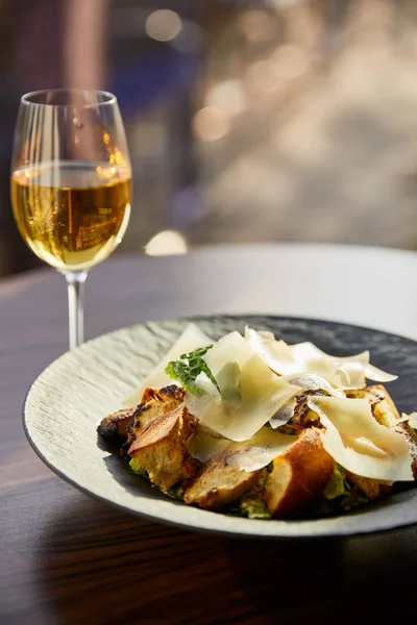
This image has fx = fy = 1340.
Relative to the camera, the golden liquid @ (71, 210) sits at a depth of 82.9 cm.
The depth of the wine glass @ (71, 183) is 83.2 cm.
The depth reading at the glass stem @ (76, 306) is 86.5 cm.
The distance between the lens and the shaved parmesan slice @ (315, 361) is 76.4 cm.
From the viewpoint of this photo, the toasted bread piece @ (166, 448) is 68.9 cm away.
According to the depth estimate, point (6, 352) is 90.8 cm from the camera.
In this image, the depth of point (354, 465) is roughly 67.2 cm.
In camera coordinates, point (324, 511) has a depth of 68.0 cm.
